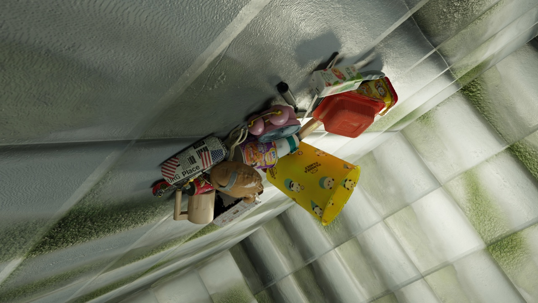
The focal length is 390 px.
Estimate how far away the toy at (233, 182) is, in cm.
101.6
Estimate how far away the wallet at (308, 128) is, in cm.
128.8
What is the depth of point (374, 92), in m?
1.193
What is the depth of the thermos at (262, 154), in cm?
120.8
